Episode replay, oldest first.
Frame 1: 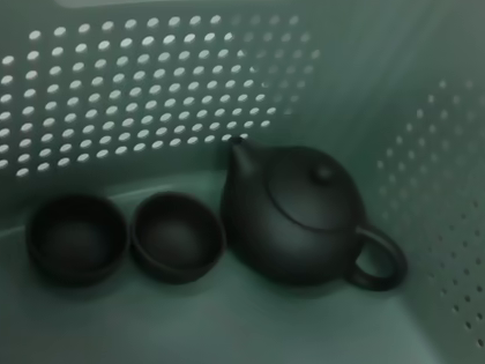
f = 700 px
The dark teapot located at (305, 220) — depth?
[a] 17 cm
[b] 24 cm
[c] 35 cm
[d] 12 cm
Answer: [c] 35 cm
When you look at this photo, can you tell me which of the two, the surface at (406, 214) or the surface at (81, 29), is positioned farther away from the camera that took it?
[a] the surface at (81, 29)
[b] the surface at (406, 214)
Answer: [b] the surface at (406, 214)
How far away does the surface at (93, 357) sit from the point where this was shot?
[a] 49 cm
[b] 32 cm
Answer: [b] 32 cm
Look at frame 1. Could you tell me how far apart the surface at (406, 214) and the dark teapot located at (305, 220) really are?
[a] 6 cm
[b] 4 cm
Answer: [a] 6 cm
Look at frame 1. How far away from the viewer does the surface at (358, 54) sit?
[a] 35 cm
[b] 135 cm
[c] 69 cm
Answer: [a] 35 cm
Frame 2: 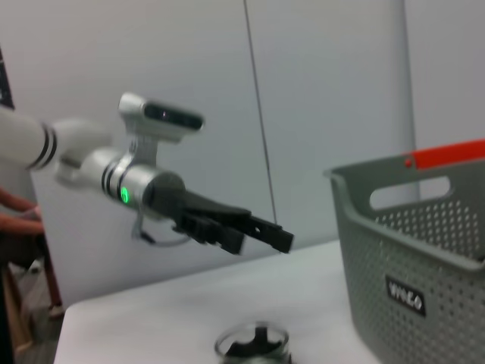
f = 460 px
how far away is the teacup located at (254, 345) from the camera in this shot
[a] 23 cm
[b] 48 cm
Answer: [b] 48 cm
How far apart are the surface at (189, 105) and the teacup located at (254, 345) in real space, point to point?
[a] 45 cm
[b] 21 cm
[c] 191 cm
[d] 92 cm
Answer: [a] 45 cm
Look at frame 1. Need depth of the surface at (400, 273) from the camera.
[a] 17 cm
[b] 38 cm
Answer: [b] 38 cm
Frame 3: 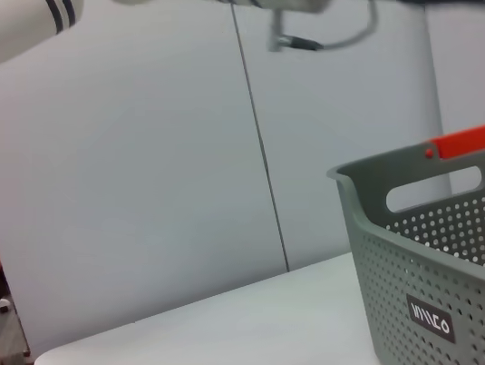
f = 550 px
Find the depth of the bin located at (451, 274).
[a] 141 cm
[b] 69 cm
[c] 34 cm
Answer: [c] 34 cm
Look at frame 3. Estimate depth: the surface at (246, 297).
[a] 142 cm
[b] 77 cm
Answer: [b] 77 cm
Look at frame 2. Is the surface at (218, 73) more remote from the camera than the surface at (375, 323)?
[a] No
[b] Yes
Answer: [b] Yes
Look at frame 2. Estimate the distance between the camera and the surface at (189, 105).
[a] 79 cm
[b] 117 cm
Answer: [a] 79 cm
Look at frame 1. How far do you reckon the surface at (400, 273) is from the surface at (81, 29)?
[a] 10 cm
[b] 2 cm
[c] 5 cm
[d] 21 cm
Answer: [d] 21 cm
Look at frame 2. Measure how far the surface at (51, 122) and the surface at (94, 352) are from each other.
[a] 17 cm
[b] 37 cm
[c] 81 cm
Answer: [b] 37 cm
